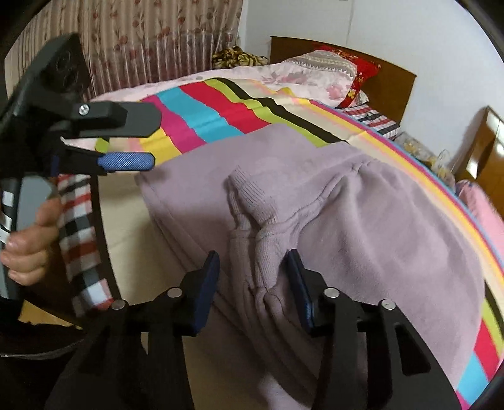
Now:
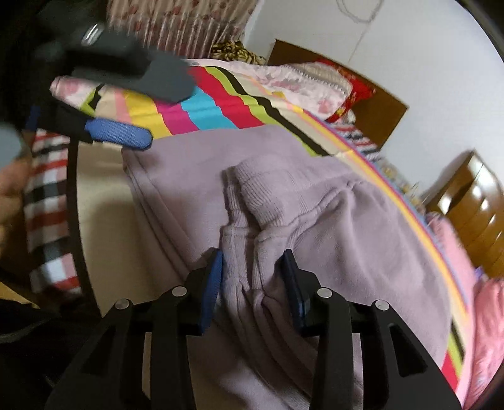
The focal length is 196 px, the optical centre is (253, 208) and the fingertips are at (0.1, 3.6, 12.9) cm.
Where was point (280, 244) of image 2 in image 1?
[278, 241]
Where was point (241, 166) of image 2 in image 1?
[235, 173]
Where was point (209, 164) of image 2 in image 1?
[214, 174]
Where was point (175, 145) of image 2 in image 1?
[183, 164]
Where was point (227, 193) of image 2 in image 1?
[230, 199]
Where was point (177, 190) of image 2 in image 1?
[185, 204]
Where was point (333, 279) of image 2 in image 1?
[337, 270]
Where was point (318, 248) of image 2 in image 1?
[321, 240]
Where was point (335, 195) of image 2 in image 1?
[337, 182]
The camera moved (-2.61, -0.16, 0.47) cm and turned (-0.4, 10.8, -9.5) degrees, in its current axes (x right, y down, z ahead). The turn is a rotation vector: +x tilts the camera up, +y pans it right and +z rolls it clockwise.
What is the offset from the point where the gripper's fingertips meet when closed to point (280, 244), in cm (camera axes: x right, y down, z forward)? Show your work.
In image 1: (278, 241)
Lens distortion: small
Without the rotation = (278, 241) rotated by (0.4, -10.8, 9.5) degrees = (235, 240)
Shift in x = 235 − 280 = -45 px
Pixels from centre = 235 − 253 = -18 px
Depth = (focal length × move right − pixels from centre × move ahead) / shift = (196 × (-2.61) − (-18) × 0.47) / (-45) = (-511.56 − (-8.46)) / (-45) = -503.1 / (-45) = 11.2 cm
Right of the camera = (x − centre x) × depth / focal length = (280 − 253) × 11.2 / 196 = 1.5 cm
Down from the camera = (y − centre y) × depth / focal length = (244 − 208) × 11.2 / 196 = 2.1 cm
From the fingertips = (right, down, depth) − fingertips = (1.5, 2.1, 11.2) − (0.1, 3.6, 12.9) = (1.4, -1.5, -1.7) cm
Would closing now pinch that exact spot? no
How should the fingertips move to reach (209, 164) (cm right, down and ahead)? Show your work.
In image 1: (214, 174)
Lens distortion: small
Without the rotation = (214, 174) rotated by (0.4, -10.8, 9.5) degrees = (181, 161)
Shift in x = 181 − 209 = -28 px
Pixels from centre = 181 − 253 = -72 px
Depth = (focal length × move right − pixels from centre × move ahead) / shift = (196 × (-2.61) − (-72) × 0.47) / (-28) = (-511.56 − (-33.84)) / (-28) = -477.72 / (-28) = 17.1 cm
Right of the camera ≈ -4.1 cm
Down from the camera ≈ -4.0 cm
From the fingertips = (right, down, depth) − fingertips = (-4.1, -4.0, 17.1) − (0.1, 3.6, 12.9) = (-4.2, -7.6, 4.2) cm
Would closing now pinch that exact spot? no
